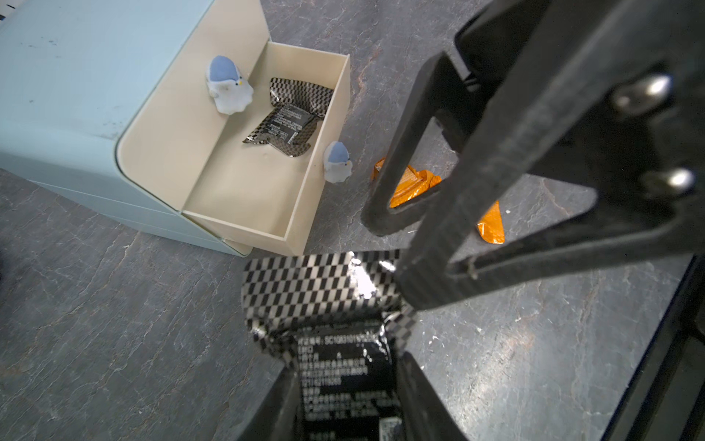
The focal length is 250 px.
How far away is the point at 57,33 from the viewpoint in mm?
150

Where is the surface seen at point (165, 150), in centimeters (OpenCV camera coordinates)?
(-10.7, -4.0, 14.3)

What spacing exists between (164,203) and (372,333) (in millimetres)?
148

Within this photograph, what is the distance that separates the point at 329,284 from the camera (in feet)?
0.298

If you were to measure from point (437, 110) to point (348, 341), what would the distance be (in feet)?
0.319

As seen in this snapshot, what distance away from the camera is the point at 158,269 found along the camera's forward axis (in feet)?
0.876

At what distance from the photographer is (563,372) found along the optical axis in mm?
219

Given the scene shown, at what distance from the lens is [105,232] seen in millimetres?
286

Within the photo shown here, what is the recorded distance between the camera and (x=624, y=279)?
0.800 feet

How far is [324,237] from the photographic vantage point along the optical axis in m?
0.273

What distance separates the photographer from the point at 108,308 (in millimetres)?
255

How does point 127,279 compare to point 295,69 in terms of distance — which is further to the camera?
point 127,279

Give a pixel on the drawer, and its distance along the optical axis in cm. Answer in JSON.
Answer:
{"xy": [76, 76], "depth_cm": 13.6}

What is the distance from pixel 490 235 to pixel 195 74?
28.3 cm

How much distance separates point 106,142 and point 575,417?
0.371 m

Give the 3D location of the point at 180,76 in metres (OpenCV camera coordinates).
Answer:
(-0.099, -0.080, 0.144)

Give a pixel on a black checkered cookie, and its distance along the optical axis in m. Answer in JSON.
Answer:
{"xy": [324, 290], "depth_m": 0.090}

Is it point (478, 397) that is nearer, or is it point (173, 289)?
point (478, 397)

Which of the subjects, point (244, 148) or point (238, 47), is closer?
point (238, 47)
